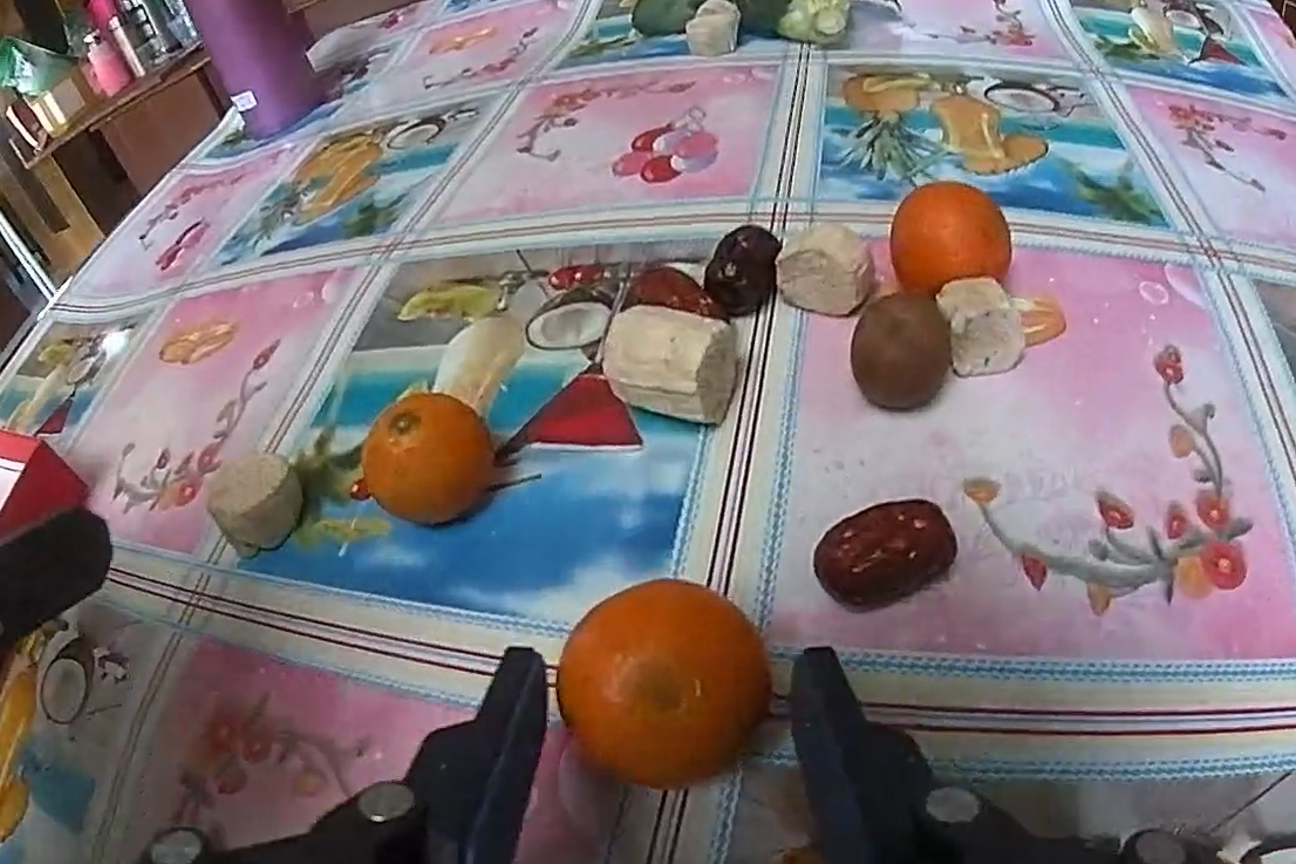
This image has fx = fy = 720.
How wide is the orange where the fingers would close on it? Around 0.034 m.
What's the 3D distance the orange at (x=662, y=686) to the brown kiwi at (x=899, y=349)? Around 0.090 m.
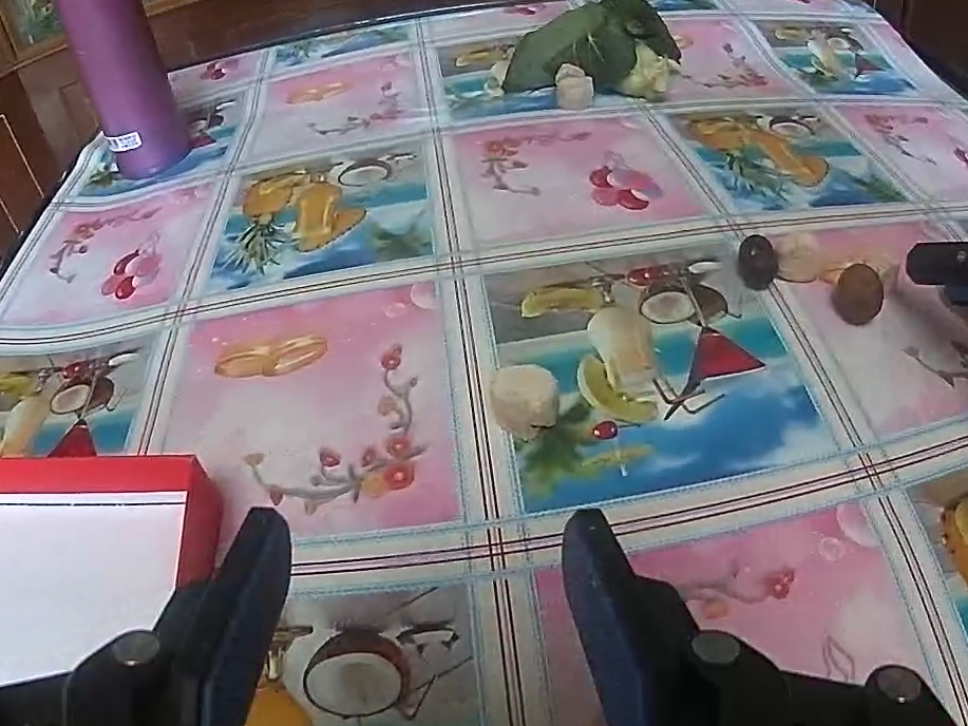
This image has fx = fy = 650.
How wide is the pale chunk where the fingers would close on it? Around 0.027 m.
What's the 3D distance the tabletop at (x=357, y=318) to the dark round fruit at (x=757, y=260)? Around 0.185 m.
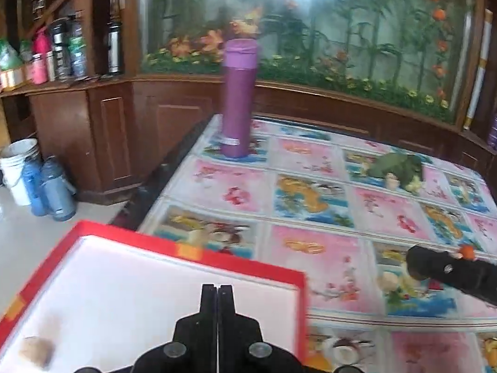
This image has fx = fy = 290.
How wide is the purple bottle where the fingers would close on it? Around 0.052 m.
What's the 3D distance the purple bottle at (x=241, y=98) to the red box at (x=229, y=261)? Around 0.315 m.
